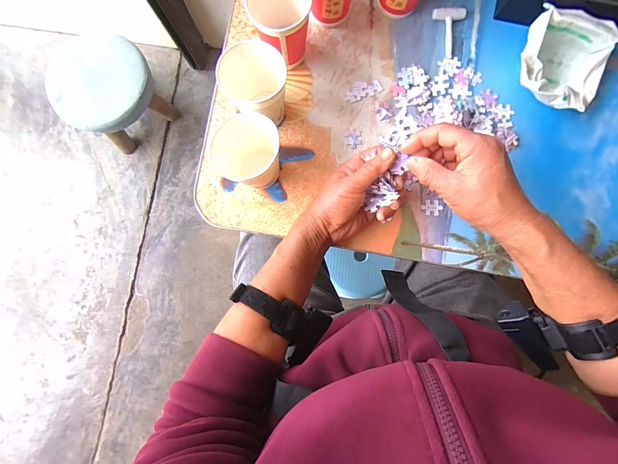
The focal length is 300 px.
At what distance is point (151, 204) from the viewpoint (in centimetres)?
89.2

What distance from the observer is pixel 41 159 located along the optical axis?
45.68 inches

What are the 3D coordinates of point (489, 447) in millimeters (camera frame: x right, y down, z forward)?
(92, 111, 155)

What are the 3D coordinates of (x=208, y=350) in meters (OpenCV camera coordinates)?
(-0.096, 0.113, 0.287)

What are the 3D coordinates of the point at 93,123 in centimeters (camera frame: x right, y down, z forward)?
(-57.6, -29.0, 80.6)

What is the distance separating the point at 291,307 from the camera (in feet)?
1.054

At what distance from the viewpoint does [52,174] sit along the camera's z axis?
1.156 m

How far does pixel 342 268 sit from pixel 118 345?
68.3 cm

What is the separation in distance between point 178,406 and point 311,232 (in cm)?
20.6

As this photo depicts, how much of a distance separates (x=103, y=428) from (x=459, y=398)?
1032 mm

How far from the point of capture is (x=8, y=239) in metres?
0.905

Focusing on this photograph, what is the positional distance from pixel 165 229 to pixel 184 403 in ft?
2.362

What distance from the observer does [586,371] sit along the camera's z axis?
0.276 m

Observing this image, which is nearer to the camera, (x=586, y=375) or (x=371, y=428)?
(x=371, y=428)

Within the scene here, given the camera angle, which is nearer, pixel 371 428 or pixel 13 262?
pixel 371 428

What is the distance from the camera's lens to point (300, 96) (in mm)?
404

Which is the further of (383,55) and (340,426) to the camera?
(383,55)

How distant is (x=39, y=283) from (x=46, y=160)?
0.585 metres

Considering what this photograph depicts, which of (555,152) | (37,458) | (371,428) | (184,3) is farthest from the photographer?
(37,458)

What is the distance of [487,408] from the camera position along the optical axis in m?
0.180

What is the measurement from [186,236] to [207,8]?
1.971 ft

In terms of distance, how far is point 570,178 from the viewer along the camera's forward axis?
0.390m

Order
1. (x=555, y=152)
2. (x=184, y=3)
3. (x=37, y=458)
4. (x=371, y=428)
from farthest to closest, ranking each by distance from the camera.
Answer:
(x=37, y=458) → (x=184, y=3) → (x=555, y=152) → (x=371, y=428)
